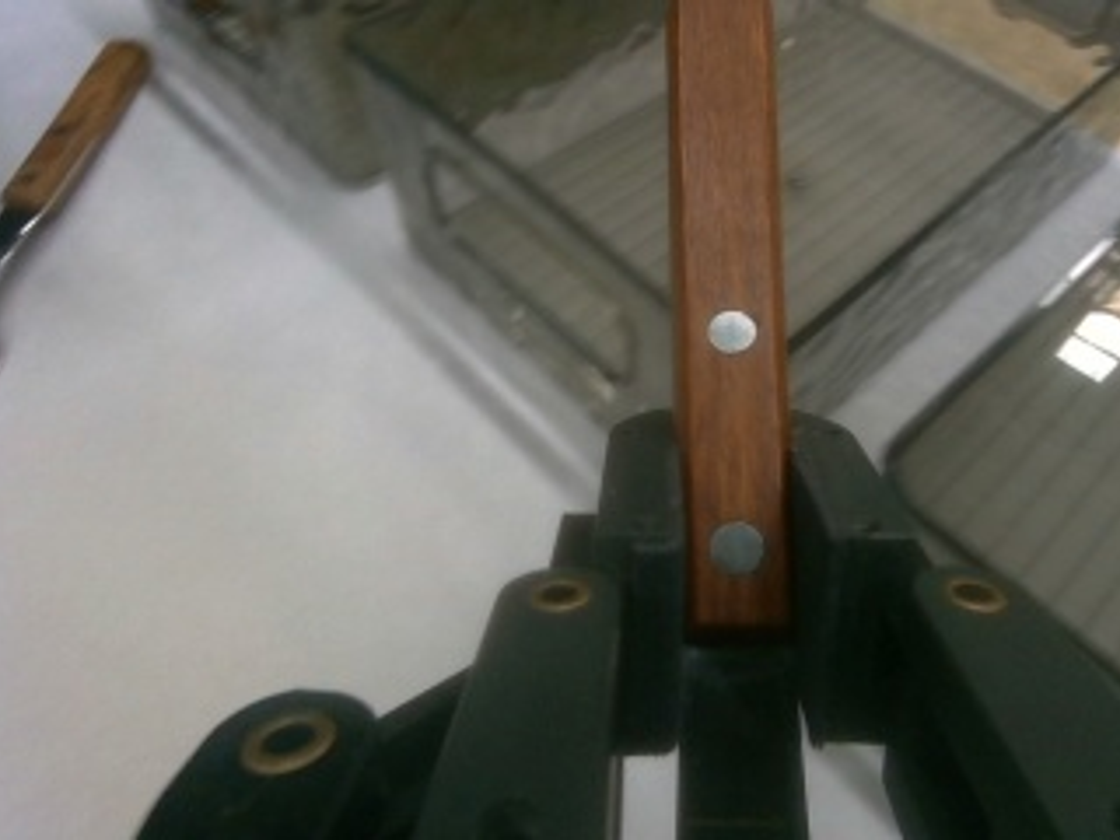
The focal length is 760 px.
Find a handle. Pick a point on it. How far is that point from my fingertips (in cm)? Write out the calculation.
Where the fingertips would meet: at (717, 464), depth ≈ 11.2 cm
Handle: at (722, 61), depth ≈ 9.3 cm
Forward = object depth - fingertip depth = 9.3 - 11.2 = -1.9 cm
Right of the fingertips ≈ -0.1 cm
Down from the fingertips ≈ -5.1 cm
Straight-line distance = √(forward² + right² + down²) = √((-1.9)² + (-0.1)² + (-5.1)²) = 5.4 cm
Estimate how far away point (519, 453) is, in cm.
22.7
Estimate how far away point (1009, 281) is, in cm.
27.8
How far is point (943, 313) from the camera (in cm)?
26.7
